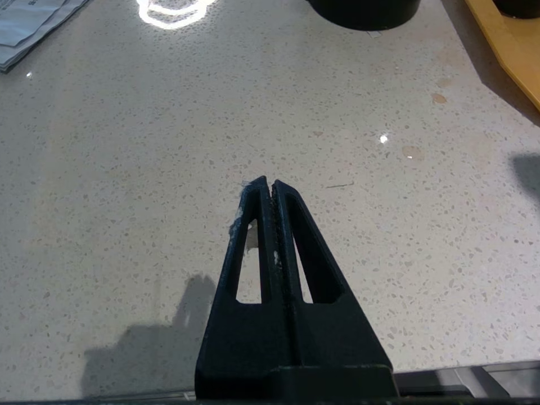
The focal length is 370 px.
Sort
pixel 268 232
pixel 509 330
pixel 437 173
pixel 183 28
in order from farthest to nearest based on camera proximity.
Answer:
1. pixel 183 28
2. pixel 437 173
3. pixel 509 330
4. pixel 268 232

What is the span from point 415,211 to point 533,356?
0.123 meters

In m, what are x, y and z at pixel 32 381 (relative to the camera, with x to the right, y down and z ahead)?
(-0.158, 0.119, 0.225)

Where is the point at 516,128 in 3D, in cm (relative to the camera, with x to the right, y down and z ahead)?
(22.9, -6.9, 36.0)

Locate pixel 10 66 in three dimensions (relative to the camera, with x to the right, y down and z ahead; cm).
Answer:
(-27.2, -14.3, 35.7)

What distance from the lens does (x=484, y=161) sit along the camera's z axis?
338 millimetres

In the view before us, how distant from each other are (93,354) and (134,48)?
310 mm

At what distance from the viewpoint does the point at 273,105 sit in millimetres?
355

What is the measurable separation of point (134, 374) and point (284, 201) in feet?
0.598

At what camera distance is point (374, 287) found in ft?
0.899

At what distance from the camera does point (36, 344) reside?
23.6cm

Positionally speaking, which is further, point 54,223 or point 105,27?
point 105,27

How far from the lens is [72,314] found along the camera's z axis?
24.7cm

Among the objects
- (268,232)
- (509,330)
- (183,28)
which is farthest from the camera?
(183,28)

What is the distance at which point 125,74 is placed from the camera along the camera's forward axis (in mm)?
362

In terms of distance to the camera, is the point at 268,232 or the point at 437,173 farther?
the point at 437,173

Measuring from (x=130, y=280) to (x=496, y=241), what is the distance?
0.933 ft

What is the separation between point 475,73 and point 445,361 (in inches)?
11.54

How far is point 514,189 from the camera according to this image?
12.79 inches

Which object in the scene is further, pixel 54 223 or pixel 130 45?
pixel 130 45

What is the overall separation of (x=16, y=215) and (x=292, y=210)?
266 mm

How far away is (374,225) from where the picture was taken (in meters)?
0.298

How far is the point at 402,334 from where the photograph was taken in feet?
0.851
